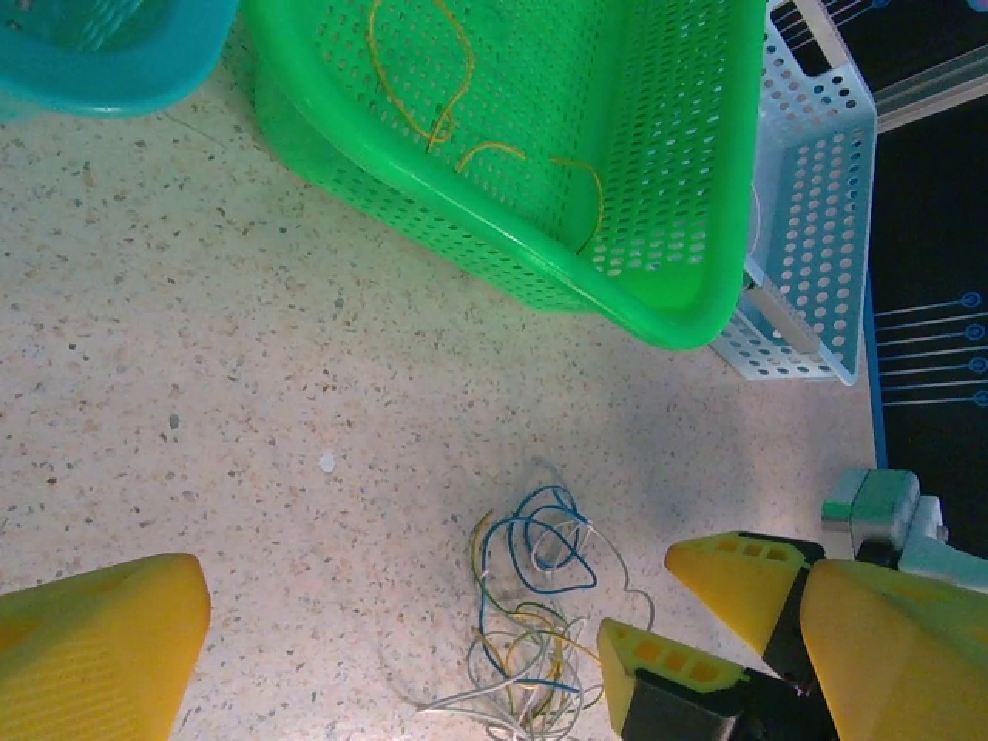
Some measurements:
- end effector to the green basket @ column 636, row 88 axial (inches): 15
- sideways alignment to the green basket @ column 636, row 88 (inches): right 3
- the light blue basket @ column 84, row 57 forward separation from the jaw tips along the gripper's axis (inches): 3
- wrist-cam gripper alignment to the light blue basket @ column 84, row 57 (inches): left 4; up 3
